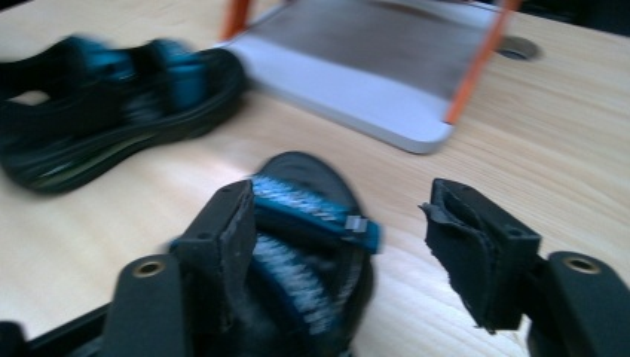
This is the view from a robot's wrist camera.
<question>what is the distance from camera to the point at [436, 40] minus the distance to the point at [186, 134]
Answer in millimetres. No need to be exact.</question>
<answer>78</answer>
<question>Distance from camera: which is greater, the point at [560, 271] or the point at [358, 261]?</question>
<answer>point at [358, 261]</answer>
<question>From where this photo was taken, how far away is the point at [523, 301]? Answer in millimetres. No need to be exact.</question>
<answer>71</answer>
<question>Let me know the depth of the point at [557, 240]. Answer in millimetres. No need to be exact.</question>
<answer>204</answer>
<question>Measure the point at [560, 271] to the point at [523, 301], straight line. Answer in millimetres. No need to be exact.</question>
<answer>13</answer>
